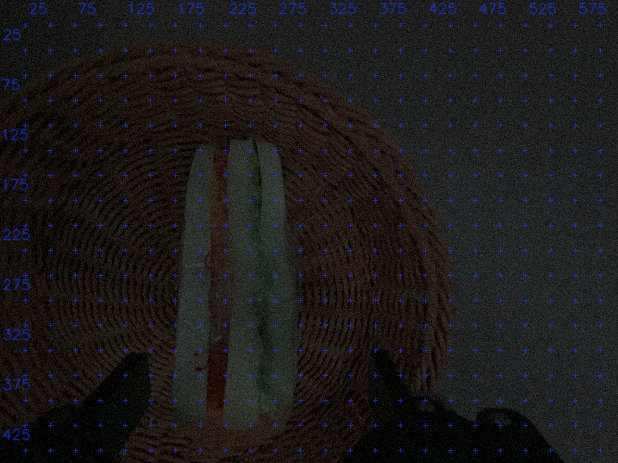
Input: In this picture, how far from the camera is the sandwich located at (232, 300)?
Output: 0.154 meters
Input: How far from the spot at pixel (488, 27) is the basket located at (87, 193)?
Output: 0.277 meters
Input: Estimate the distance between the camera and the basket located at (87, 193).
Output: 0.237 meters
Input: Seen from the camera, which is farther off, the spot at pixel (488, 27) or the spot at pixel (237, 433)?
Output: the spot at pixel (488, 27)
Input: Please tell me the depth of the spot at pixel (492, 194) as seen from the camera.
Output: 0.255 meters
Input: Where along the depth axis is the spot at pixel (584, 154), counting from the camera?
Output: 0.252 meters
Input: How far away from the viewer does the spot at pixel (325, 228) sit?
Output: 0.239 meters
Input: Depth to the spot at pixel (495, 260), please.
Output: 0.263 meters
